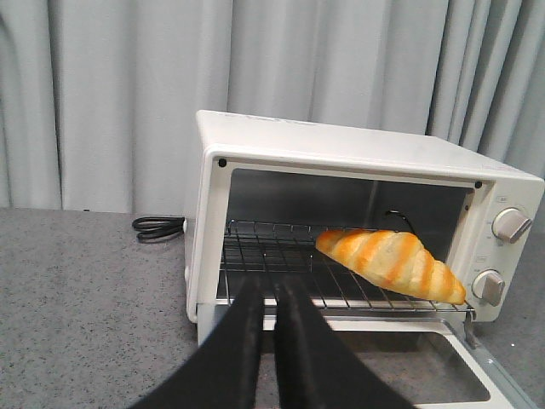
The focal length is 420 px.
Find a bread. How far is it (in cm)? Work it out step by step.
Pixel: (392, 260)
Opposite edges: (317, 239), (454, 276)
Span in the image = √((454 − 317)² + (276 − 239)²) = 142 px
Actual span ≈ 14.4 cm
Distance = focal length × actual span ÷ span in the image = 420 × 14.4 ÷ 142 = 42.6 cm
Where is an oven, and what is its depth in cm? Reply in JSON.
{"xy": [273, 182], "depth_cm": 58.1}
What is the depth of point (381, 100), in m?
0.753
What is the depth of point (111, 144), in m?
0.660
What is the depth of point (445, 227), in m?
0.484
